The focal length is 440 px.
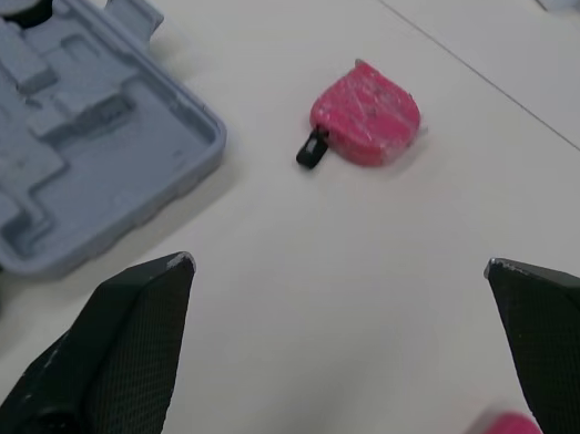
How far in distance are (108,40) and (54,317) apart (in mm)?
158

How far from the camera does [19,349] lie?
178 millimetres

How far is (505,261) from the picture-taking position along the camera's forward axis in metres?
0.09

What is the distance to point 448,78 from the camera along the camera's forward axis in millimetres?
288

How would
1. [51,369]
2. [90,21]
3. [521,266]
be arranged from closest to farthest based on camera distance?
[51,369] → [521,266] → [90,21]

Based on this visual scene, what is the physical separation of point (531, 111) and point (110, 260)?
0.27m

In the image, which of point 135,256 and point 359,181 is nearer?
point 135,256

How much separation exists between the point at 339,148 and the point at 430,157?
0.06 meters

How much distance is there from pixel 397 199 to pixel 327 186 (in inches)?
1.54

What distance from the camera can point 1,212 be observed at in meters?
0.20

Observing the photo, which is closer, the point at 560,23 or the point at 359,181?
the point at 359,181

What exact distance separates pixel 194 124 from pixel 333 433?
0.551 feet

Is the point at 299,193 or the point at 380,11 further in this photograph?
the point at 380,11

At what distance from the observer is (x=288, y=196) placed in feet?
0.76

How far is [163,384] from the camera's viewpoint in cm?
8.1

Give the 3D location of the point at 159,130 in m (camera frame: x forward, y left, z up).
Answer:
(0.237, 0.070, 0.046)

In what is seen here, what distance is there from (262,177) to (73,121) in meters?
0.10

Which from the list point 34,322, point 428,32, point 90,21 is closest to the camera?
point 34,322

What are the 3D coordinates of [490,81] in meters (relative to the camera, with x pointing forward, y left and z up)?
(0.293, -0.137, 0.093)

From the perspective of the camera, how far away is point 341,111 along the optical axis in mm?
246

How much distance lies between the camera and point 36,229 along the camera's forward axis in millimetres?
199

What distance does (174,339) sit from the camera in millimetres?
89

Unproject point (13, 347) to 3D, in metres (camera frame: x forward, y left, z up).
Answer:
(0.179, 0.113, -0.053)
